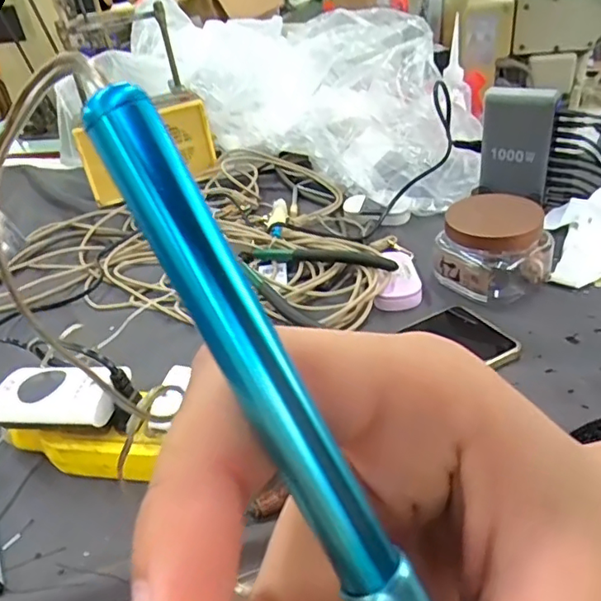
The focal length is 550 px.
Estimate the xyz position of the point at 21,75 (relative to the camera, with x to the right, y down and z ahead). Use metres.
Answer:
(-0.658, -0.532, 1.280)

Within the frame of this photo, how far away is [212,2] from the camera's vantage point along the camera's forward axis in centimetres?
150.5

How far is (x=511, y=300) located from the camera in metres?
0.517

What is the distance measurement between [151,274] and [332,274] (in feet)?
0.730

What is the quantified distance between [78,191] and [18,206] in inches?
4.80

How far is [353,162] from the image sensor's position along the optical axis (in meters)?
0.659

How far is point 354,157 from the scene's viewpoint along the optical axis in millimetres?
665

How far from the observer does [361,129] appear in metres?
0.725

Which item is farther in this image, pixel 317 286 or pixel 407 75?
pixel 407 75

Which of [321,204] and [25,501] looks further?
[321,204]

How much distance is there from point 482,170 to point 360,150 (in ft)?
0.481

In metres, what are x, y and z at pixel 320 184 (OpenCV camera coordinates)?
(0.027, -0.158, 0.747)

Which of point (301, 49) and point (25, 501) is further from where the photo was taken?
point (301, 49)

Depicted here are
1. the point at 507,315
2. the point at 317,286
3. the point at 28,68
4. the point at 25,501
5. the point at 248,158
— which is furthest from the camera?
the point at 28,68

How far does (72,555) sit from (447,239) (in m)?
0.395

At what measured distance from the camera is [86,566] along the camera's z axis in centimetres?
33.7

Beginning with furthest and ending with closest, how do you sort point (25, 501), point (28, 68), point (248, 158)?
1. point (28, 68)
2. point (248, 158)
3. point (25, 501)

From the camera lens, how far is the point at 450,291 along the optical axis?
0.535m

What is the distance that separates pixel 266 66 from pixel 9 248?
0.489 meters

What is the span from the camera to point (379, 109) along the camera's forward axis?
73.3 cm

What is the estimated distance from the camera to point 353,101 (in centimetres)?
76.3

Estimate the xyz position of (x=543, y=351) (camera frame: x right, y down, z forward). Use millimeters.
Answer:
(192, 40, 442)

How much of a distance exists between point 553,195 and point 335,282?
269 mm
